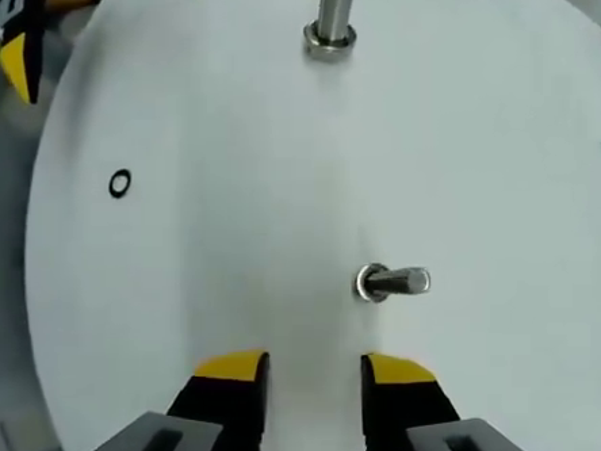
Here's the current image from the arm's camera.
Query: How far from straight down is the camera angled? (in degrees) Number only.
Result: 12
